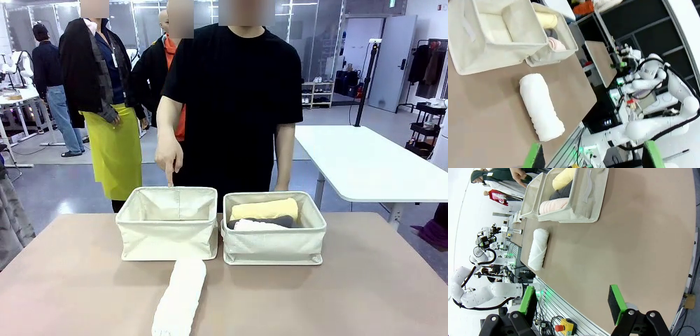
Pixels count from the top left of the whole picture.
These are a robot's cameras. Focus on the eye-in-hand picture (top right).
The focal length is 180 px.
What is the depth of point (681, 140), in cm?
301.7
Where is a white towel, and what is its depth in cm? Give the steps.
Pixel: (540, 106)
Edges: (527, 74), (553, 138)
Size in pixels = sqrt((553 - 527)^2 + (138 - 74)^2) = 69 px
Physical size ≈ 20.2 cm
Distance from the camera = focal length * physical size / size in pixels = 180 * 20.2 / 69 = 52.7 cm
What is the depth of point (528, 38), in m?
0.549
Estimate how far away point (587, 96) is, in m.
1.062
